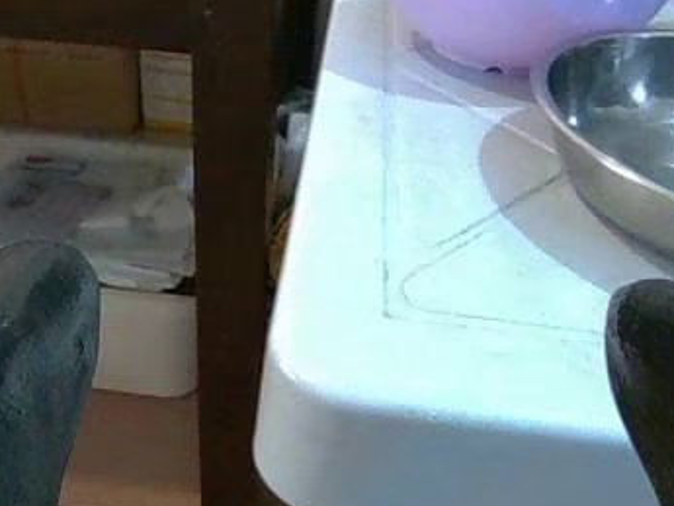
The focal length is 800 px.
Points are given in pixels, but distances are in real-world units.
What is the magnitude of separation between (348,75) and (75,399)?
26.7 centimetres

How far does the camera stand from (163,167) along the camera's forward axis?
111.7cm

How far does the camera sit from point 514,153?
28.7 centimetres

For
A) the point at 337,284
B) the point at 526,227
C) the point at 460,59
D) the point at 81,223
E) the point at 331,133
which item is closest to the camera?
the point at 337,284

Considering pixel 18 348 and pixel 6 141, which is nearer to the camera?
pixel 18 348

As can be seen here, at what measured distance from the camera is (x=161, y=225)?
1.02 metres

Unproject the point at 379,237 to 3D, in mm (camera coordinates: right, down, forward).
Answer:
(13, -5, 237)

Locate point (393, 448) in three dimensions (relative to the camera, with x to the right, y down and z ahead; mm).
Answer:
(13, 46, 190)

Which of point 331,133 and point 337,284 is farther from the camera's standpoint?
point 331,133

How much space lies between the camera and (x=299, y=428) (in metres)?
0.20

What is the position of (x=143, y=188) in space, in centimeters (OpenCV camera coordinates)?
(-26.3, -8.8, 107.4)

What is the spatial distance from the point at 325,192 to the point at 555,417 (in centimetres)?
10.7

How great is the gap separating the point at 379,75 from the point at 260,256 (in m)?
0.40

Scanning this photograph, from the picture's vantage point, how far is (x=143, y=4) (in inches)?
21.90

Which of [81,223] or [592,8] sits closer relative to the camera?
[592,8]

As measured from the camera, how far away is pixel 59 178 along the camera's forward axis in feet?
3.55

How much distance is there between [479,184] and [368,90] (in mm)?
79

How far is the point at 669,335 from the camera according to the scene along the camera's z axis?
90 millimetres

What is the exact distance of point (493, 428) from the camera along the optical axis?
0.606 ft

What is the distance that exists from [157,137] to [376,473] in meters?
1.01

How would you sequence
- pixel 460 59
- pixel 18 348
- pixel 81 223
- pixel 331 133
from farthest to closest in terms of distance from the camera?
pixel 81 223, pixel 460 59, pixel 331 133, pixel 18 348

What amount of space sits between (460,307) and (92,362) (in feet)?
0.43

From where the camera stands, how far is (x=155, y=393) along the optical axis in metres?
1.11
